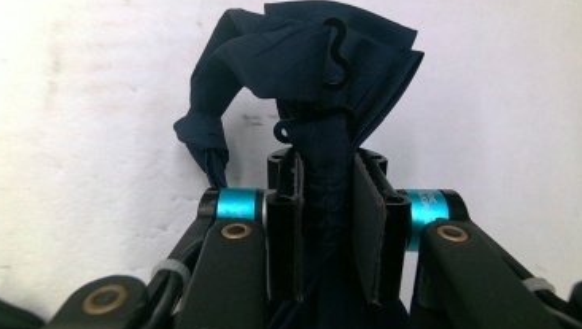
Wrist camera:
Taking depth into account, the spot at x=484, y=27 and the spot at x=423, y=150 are 7 centimeters apart.
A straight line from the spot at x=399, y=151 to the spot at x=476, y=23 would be 7 centimeters long.
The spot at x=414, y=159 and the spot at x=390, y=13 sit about 7 centimeters from each other.
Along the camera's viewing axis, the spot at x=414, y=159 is 15 centimeters out.
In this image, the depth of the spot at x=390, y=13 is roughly 16 centimeters.
